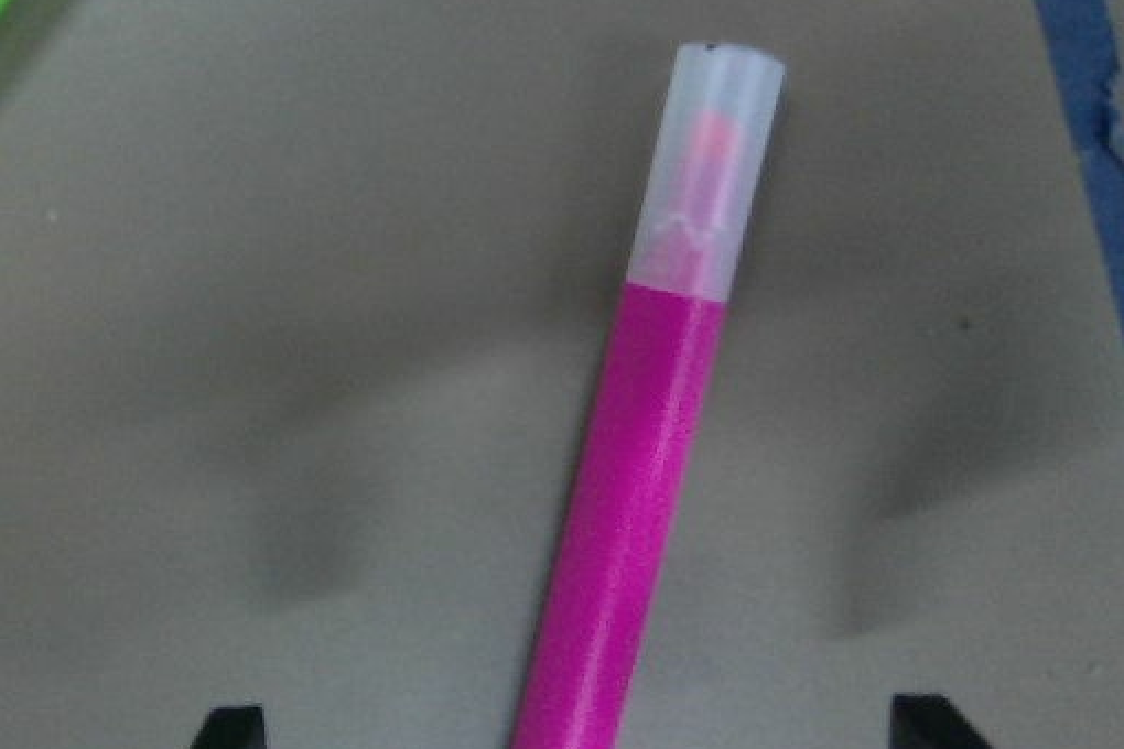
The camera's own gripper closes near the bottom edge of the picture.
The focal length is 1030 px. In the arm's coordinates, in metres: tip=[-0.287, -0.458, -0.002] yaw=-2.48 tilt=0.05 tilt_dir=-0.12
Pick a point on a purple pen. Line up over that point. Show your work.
Purple pen: at (723, 91)
Spot straight below the gripper: (571, 725)
Gap right in the image: about 0.023 m
Gap up in the image: about 0.095 m
Image right, in the arm's axes = (cos(yaw), sin(yaw)) = (cos(-2.48), sin(-2.48)) = (-0.789, -0.614)
Image up, in the arm's axes = (-sin(yaw), cos(yaw)) = (0.614, -0.789)
Move = gap right * image right + gap up * image up = 0.023 * (-0.789, -0.614) + 0.095 * (0.614, -0.789) = (0.040, -0.089) m
Target = tip + move = (-0.287, -0.458) + (0.040, -0.089) = (-0.247, -0.547) m
Length of the move = sqrt(0.040^2 + (-0.089)^2) = 0.098 m
Lined up before moving (within 0.02 m)? 0.098 >= 0.02, so no
